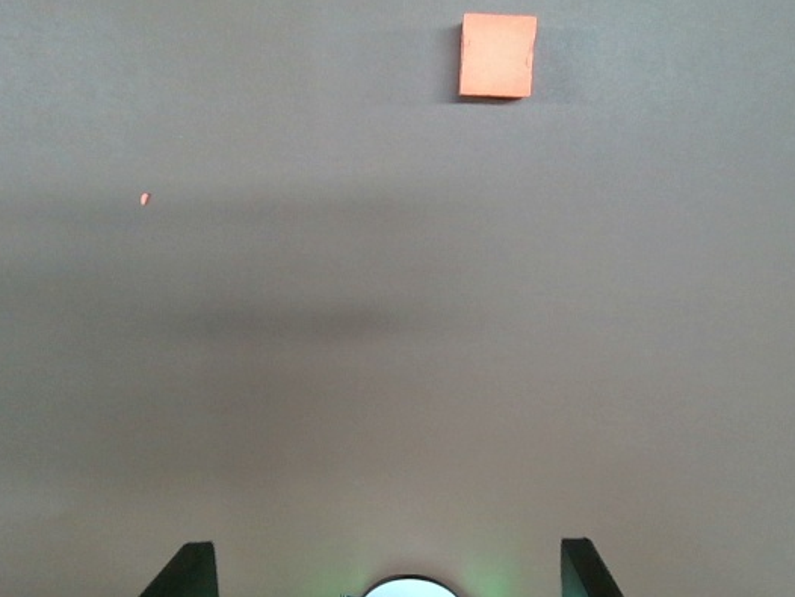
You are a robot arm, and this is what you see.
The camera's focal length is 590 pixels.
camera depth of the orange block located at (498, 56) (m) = 0.509
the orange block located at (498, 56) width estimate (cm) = 6.5
